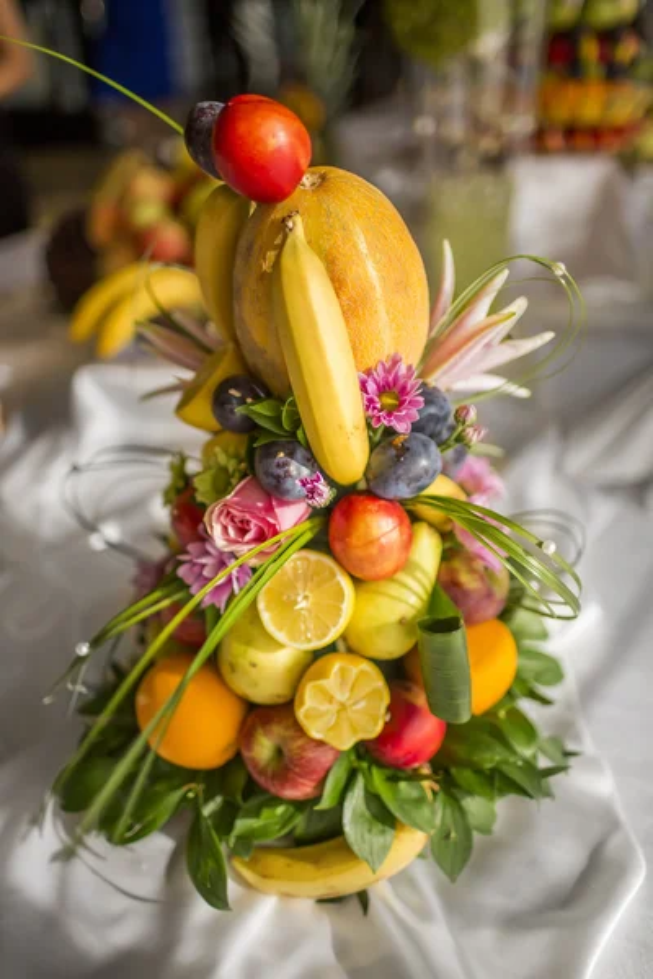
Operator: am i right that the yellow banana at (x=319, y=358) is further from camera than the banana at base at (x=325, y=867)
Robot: no
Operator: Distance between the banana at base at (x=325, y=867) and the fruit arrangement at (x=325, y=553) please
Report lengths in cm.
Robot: 23.3
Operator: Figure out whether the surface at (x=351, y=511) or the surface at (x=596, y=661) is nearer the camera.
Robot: surface at (x=351, y=511)
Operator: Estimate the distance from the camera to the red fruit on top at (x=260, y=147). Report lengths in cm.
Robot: 79.7
